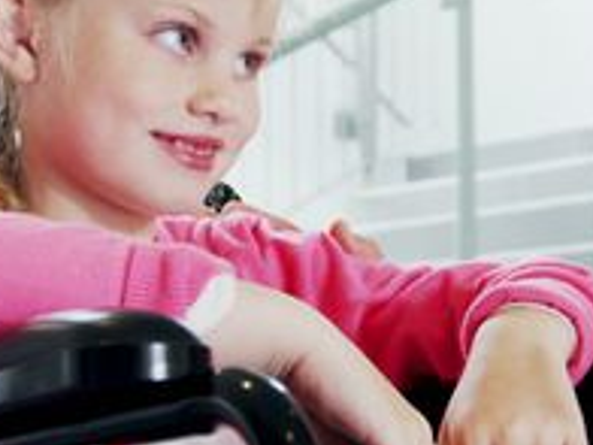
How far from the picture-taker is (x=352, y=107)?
619cm

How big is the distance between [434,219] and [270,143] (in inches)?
43.5

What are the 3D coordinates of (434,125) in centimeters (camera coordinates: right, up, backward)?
(62, 44, -654)

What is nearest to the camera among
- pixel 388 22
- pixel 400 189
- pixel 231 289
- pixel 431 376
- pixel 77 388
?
pixel 77 388

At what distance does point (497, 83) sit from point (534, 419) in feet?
19.6

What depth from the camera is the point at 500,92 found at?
6557 millimetres

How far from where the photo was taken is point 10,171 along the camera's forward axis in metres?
1.00

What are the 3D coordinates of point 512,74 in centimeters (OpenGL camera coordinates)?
(98, 67, -649)

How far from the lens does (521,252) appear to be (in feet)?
14.7

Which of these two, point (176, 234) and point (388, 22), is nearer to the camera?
point (176, 234)

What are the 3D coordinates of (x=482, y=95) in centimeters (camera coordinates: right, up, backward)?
(86, 58, -661)

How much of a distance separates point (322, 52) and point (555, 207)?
6.34ft

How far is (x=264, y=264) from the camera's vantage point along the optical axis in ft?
3.46

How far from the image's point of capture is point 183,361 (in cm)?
52

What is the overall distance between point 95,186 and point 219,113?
0.31 feet

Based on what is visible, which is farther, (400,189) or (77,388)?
(400,189)

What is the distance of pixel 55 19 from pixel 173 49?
84mm

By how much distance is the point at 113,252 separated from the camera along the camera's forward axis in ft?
2.21

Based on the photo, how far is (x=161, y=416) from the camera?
1.73 ft

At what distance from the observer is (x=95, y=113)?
37.3 inches

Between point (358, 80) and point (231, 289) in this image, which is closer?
point (231, 289)

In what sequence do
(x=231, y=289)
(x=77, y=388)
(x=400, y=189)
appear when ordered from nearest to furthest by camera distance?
(x=77, y=388), (x=231, y=289), (x=400, y=189)

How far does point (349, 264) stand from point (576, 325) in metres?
0.27
